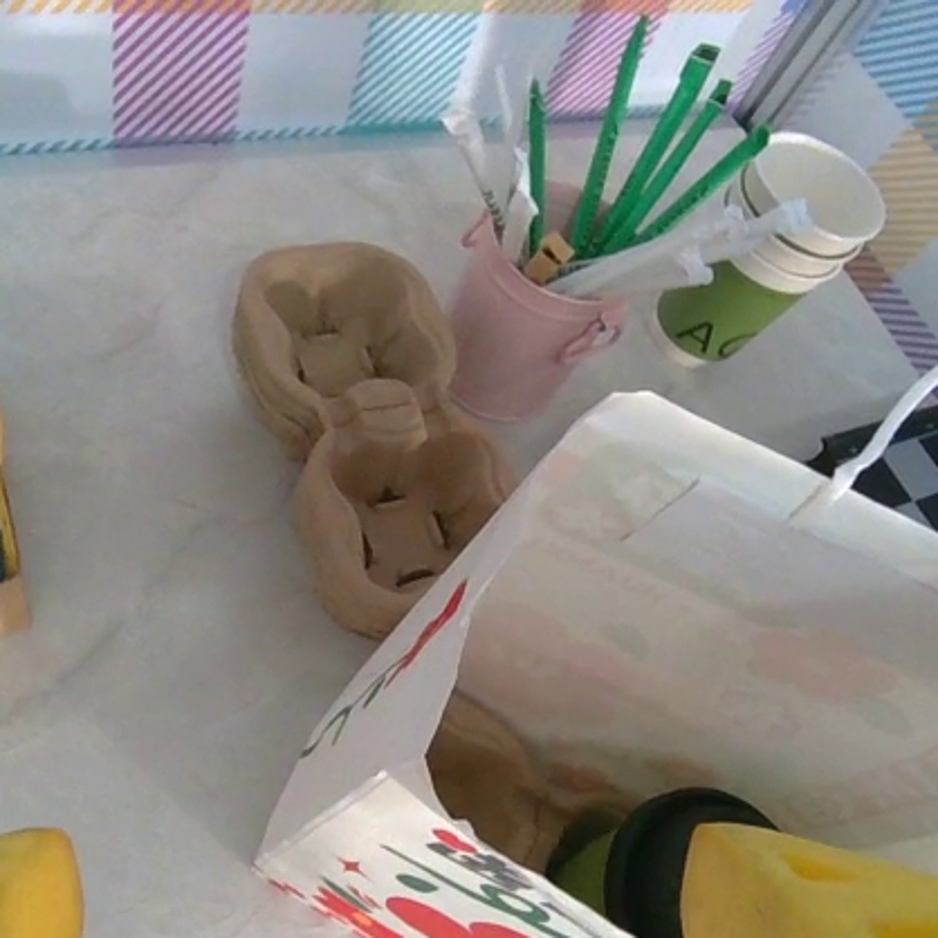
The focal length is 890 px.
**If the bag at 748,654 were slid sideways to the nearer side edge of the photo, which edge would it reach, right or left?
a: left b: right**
b: right

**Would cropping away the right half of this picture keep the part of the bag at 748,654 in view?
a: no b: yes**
a: no

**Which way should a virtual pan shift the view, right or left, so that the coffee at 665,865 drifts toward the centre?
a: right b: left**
a: right

